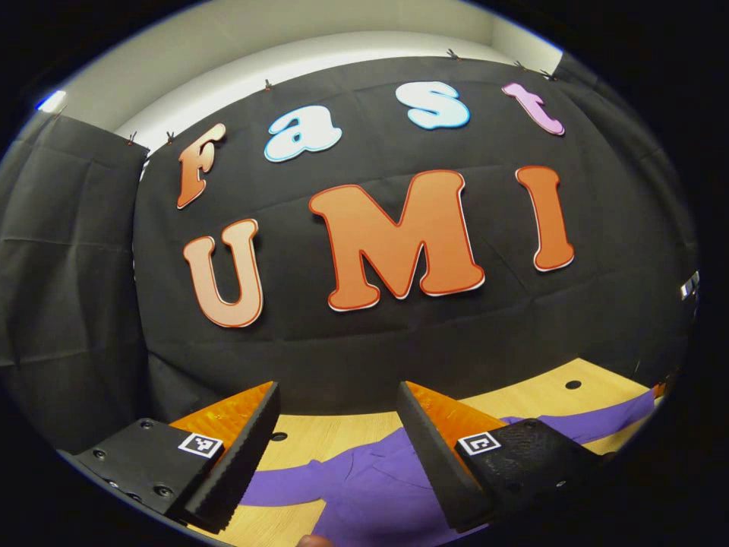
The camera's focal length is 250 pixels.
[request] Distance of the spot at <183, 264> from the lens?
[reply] 675 millimetres
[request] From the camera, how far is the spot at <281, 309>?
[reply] 623 millimetres
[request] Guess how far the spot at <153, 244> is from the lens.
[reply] 682 millimetres
